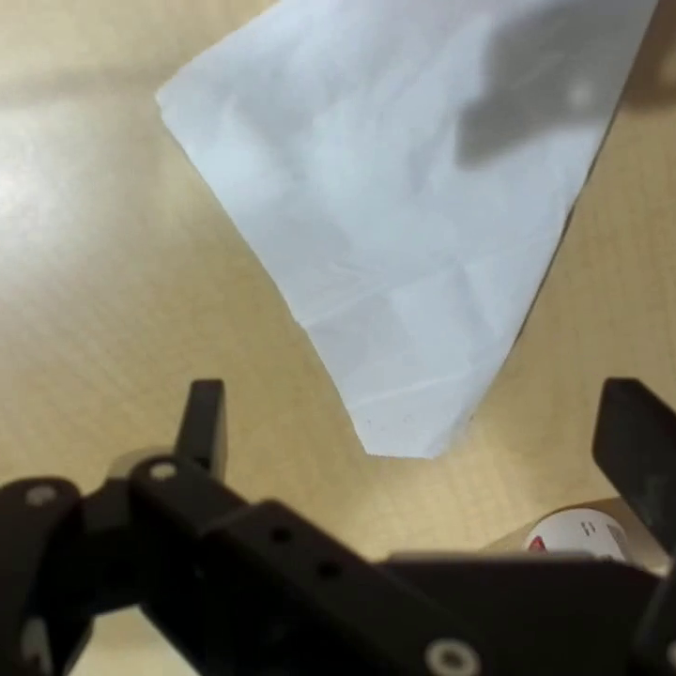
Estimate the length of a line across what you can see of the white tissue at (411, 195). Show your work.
Real size ≈ 15.3 cm
Edges: (274, 280), (631, 60)
Size in pixels = √((631 − 274)² + (280 − 60)²) = 419 px
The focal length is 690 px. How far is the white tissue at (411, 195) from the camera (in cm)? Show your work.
Depth = focal length × real size / size in pixels = 690 × 15.3 / 419 = 25.2 cm
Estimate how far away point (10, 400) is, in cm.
32.4
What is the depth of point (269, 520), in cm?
9.6
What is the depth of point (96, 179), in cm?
27.4
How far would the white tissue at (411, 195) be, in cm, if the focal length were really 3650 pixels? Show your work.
Depth = focal length × real size / size in pixels = 3650 × 15.3 / 419 = 133.3 cm
